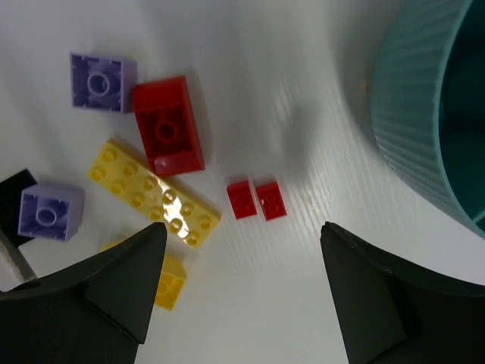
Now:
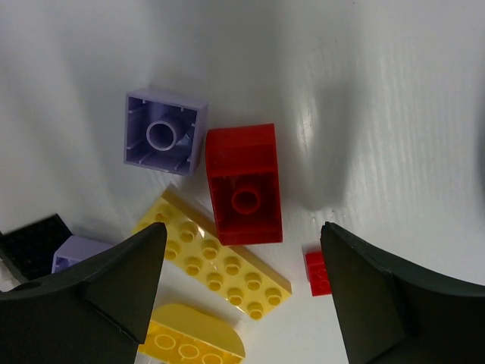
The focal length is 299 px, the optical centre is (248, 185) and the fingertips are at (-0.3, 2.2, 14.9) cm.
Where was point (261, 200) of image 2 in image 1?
[177, 130]
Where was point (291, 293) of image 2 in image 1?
[219, 219]
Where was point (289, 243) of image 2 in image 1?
[212, 174]
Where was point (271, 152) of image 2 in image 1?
[180, 91]
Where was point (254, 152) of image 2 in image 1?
[167, 92]
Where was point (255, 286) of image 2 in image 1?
[188, 213]
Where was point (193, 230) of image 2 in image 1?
[134, 168]
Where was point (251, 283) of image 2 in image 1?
[185, 211]
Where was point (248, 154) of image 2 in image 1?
[163, 94]
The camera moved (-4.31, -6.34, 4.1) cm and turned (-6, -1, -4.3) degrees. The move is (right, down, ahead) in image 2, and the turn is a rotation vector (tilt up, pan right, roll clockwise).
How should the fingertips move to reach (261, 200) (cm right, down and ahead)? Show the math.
Same point in image 1: (177, 130)
Lens distortion: small
With the camera's turn undone = (177, 130) rotated by (6, 1, 4.3) degrees = (186, 92)
Shift in y = 92 − 200 = -108 px
Pixels from centre = 92 − 185 = -93 px
Depth = (focal length × move down − pixels from centre × move ahead) / shift = (299 × (-6.34) − (-93) × 4.1) / (-108) = (-1895.66 − (-381.3)) / (-108) = -1514.36 / (-108) = 14.0 cm
Right of the camera = (x − centre x) × depth / focal length = (261 − 248) × 14.0 / 299 = 0.6 cm
Down from the camera = (y − centre y) × depth / focal length = (200 − 185) × 14.0 / 299 = 0.7 cm
From the fingertips = (right, down, depth) − fingertips = (0.6, 0.7, 14.0) − (-0.3, 2.2, 14.9) = (0.9, -1.5, -0.9) cm
Would the fingertips close on that exact spot? maybe
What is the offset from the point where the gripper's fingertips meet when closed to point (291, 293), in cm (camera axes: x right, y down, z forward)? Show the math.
Same point in image 1: (219, 219)
Lens distortion: small
With the camera's turn undone = (219, 219) rotated by (6, 1, 4.3) degrees = (223, 185)
Shift in y = 185 − 293 = -108 px
Pixels from centre = 185 − 185 = 0 px
Depth = (focal length × move down − pixels from centre × move ahead) / shift = (299 × (-6.34) − 0 × 4.1) / (-108) = (-1895.66 − 0) / (-108) = -1895.66 / (-108) = 17.6 cm
Right of the camera = (x − centre x) × depth / focal length = (291 − 248) × 17.6 / 299 = 2.5 cm
Down from the camera = (y − centre y) × depth / focal length = (293 − 185) × 17.6 / 299 = 6.4 cm
From the fingertips = (right, down, depth) − fingertips = (2.5, 6.4, 17.6) − (-0.3, 2.2, 14.9) = (2.8, 4.2, 2.7) cm
Would the fingertips close on that exact spot? no
